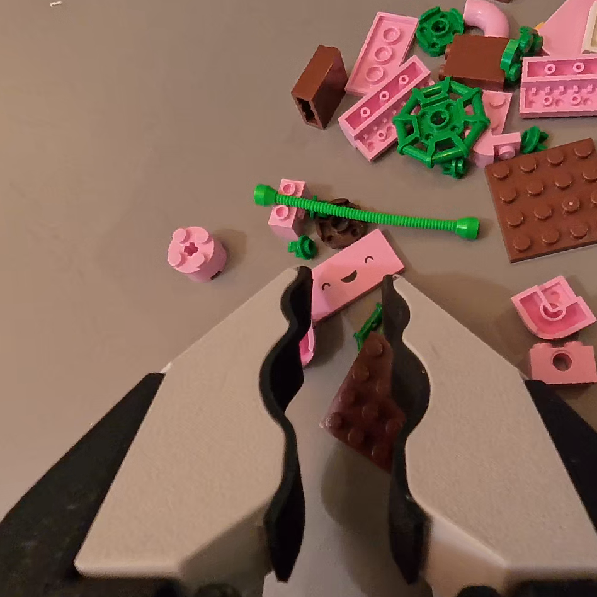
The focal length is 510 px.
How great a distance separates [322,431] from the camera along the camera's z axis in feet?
0.487

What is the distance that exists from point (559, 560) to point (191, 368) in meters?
0.069

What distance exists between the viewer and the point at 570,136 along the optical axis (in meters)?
0.151

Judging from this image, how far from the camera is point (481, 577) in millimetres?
61

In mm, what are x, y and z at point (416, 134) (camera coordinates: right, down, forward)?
(37, -50, 156)

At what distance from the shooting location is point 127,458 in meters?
0.081

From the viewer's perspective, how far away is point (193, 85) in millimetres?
202

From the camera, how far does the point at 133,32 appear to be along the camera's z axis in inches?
8.63

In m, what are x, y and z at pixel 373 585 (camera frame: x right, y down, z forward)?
(0.021, 0.078, 0.131)

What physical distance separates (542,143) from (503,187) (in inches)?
0.78

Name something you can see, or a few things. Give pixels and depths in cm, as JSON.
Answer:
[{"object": "pink smiley tile", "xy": [356, 264], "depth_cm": 15.7}, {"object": "brown wedge plate", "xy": [366, 412], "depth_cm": 13.8}, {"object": "pink round brick", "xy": [196, 245], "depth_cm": 16.9}, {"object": "brown square plate", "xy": [556, 199], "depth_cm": 14.4}, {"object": "green bar", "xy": [366, 215], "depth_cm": 15.5}, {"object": "green web", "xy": [438, 124], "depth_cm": 15.5}]

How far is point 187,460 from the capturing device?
7.9cm

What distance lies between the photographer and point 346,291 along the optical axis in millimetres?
155
